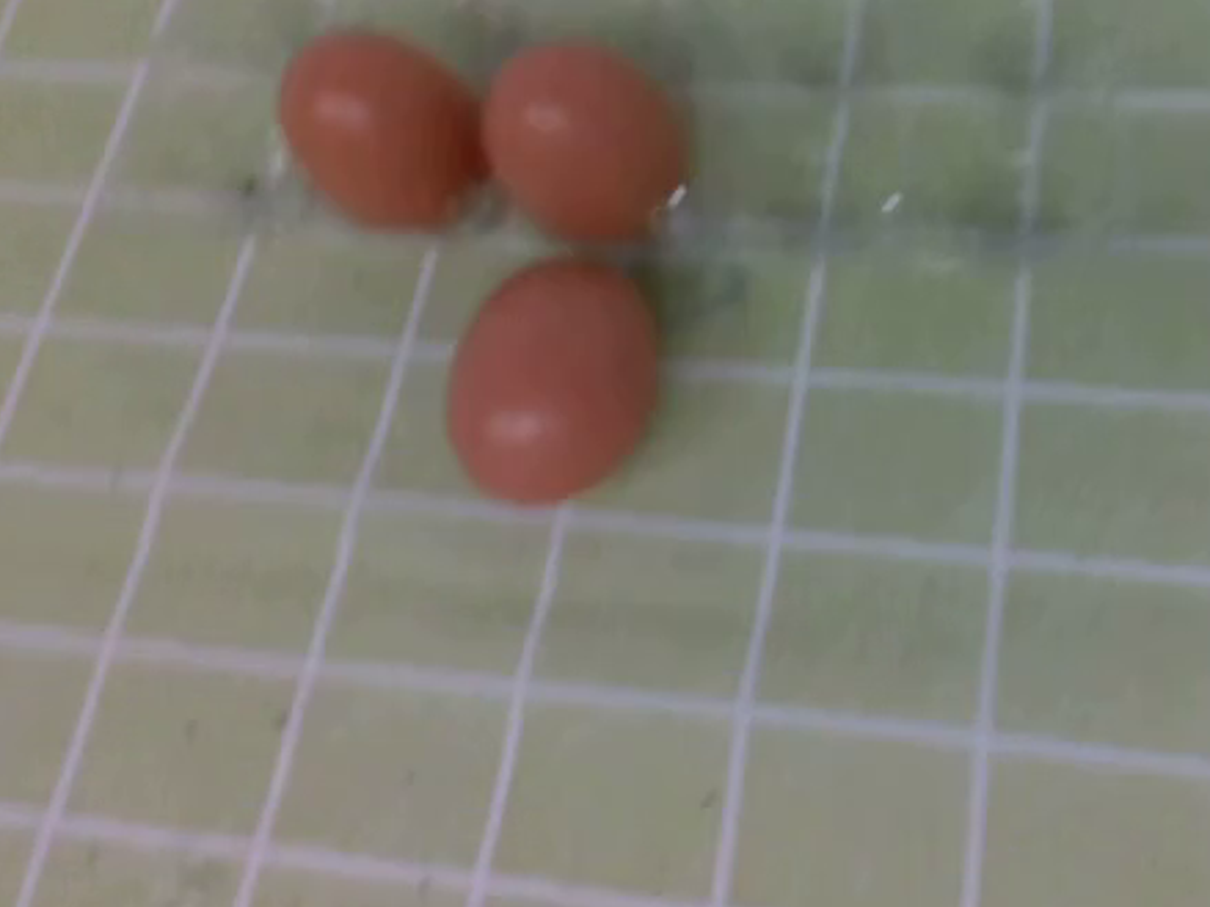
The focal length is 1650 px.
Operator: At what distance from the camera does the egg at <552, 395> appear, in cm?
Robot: 33cm
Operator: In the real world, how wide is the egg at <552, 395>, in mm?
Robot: 43mm
